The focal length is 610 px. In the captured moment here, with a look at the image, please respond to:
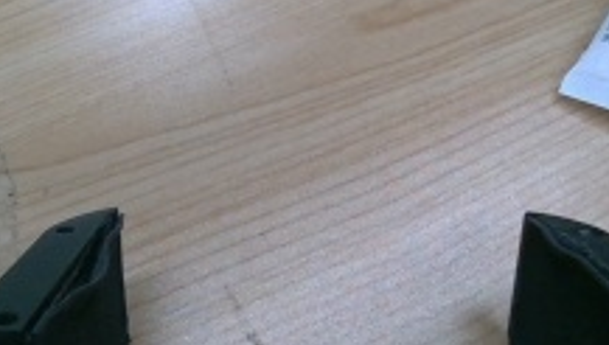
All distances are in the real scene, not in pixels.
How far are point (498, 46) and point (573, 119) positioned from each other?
0.02 meters

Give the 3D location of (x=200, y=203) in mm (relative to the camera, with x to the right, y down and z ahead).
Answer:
(-20, 6, 119)

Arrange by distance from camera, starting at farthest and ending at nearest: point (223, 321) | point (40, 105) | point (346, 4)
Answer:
point (346, 4), point (40, 105), point (223, 321)

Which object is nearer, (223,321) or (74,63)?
(223,321)

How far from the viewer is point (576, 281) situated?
0.259 ft

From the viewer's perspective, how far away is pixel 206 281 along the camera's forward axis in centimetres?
11.0

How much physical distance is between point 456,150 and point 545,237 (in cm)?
4.5

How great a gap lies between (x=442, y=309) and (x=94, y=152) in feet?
0.25

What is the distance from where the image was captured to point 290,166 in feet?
0.41

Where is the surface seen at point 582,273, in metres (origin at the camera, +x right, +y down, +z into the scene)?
(0.035, 0.013, 0.078)

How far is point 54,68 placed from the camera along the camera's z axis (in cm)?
13.5

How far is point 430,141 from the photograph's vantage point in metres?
0.13

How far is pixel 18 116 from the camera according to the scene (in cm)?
12.7

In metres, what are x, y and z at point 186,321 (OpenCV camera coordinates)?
(-0.021, 0.026, 0.106)

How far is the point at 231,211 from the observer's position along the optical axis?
118 millimetres

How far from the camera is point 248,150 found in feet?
0.41

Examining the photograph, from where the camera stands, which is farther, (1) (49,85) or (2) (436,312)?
(1) (49,85)

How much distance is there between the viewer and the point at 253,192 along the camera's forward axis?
12.1 cm

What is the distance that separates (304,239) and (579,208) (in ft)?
0.18

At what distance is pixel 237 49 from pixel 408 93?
0.04 meters

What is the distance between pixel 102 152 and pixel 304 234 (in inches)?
1.77

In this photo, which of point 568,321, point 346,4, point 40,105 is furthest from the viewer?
point 346,4

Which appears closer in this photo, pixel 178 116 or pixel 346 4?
pixel 178 116
